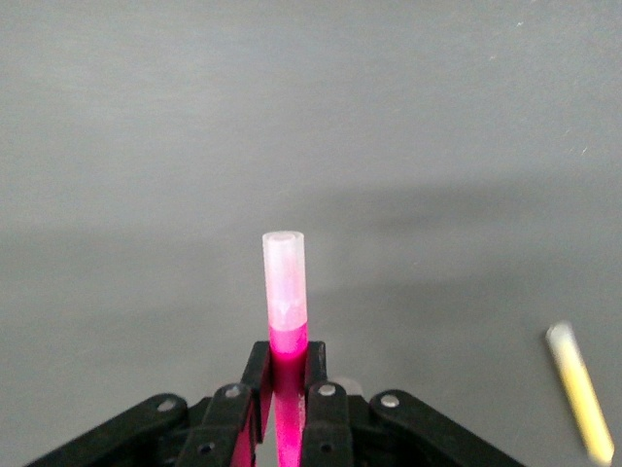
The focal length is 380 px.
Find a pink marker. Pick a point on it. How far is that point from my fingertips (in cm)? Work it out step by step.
Where the fingertips would meet: at (290, 380), depth ≈ 16.4 cm
Pink marker: at (284, 247), depth ≈ 13.9 cm
Ahead = object depth - fingertip depth = 13.9 - 16.4 = -2.5 cm
Right of the fingertips ≈ -0.1 cm
Down from the fingertips ≈ -5.9 cm
Total distance = sqrt(ahead^2 + right^2 + down^2) = sqrt((-2.5)^2 + (-0.1)^2 + (-5.9)^2) = 6.4 cm
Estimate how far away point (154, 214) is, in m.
0.268
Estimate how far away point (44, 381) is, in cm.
30.4
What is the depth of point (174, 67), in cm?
24.3
